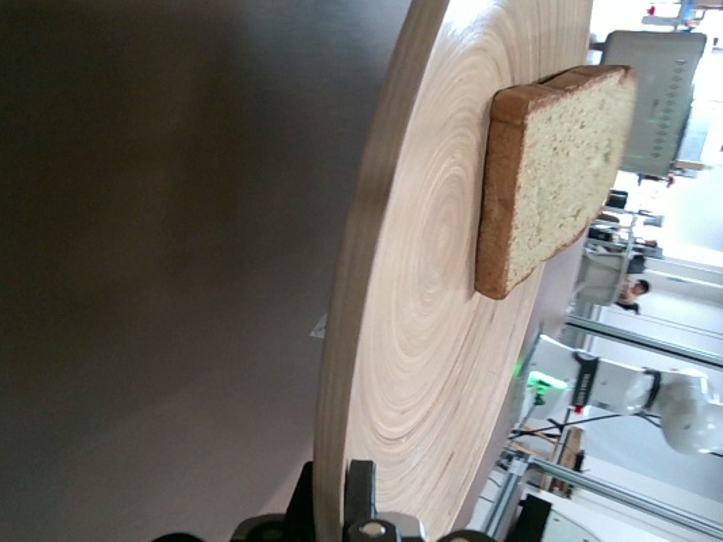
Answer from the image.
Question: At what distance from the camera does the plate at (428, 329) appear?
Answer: 204 mm

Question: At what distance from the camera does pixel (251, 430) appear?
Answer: 281 mm

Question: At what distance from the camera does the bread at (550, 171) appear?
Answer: 216 mm

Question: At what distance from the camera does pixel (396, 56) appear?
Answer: 111 mm

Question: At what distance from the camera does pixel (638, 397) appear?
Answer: 1089 mm

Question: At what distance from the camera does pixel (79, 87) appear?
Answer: 160 mm

